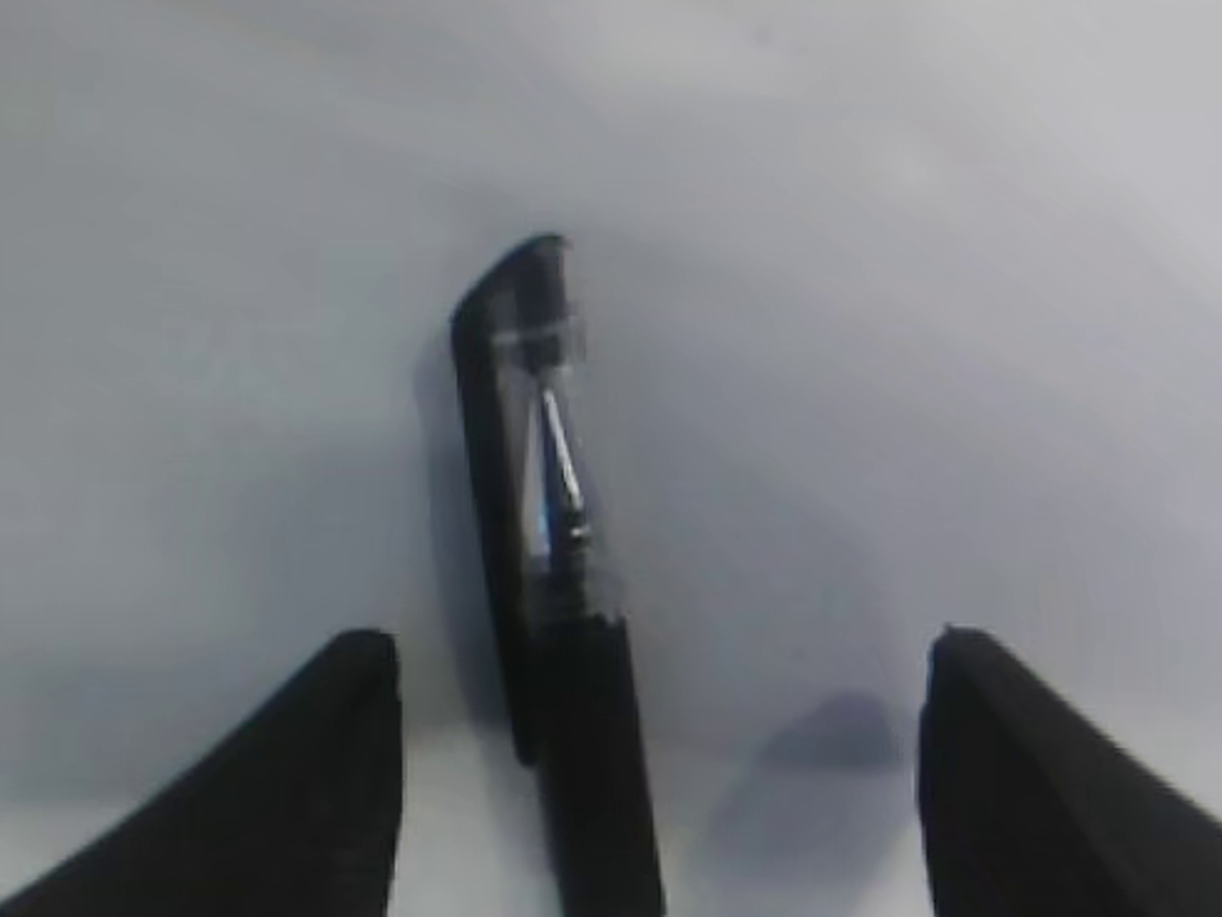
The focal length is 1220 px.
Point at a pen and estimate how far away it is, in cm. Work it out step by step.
Location: (515, 329)
Edges: (499, 652), (627, 633)
Size in pixels = √((627 - 499)² + (652 - 633)²) = 129 px
Real size ≈ 1.3 cm
Depth = focal length · real size / size in pixels = 1220 · 1.3 / 129 = 12.3 cm
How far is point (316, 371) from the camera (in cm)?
12.0
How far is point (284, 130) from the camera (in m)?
0.119
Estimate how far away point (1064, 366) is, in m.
0.127
